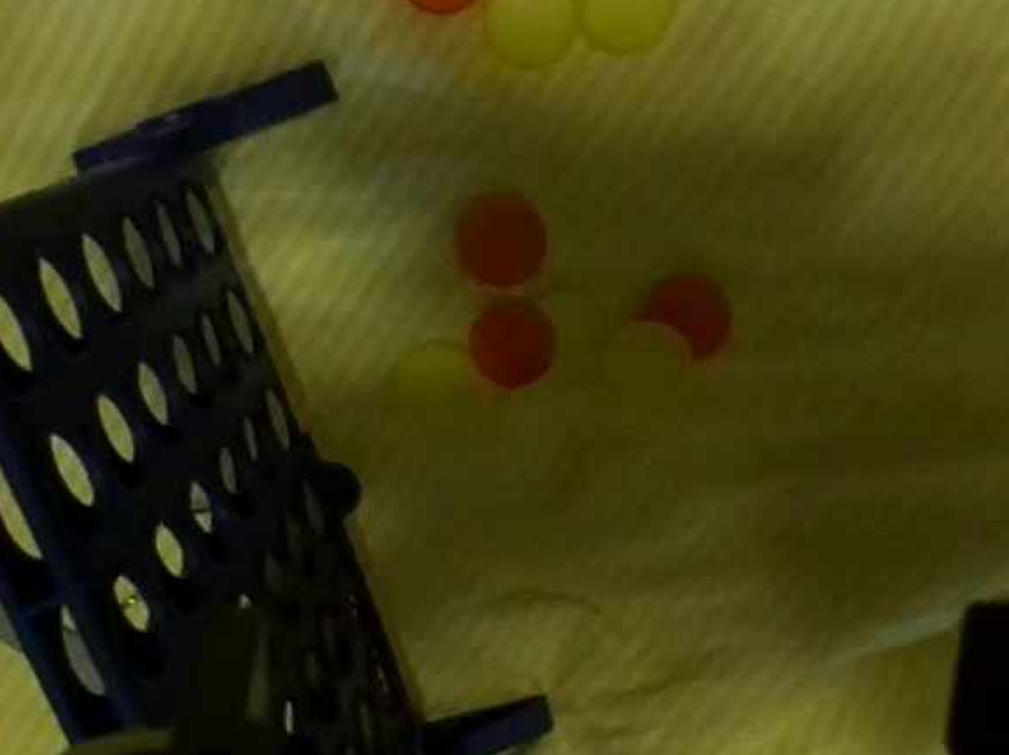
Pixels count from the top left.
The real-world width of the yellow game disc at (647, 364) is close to 3 centimetres.
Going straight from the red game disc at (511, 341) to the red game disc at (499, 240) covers 4 centimetres.
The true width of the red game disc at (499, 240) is 3 centimetres.
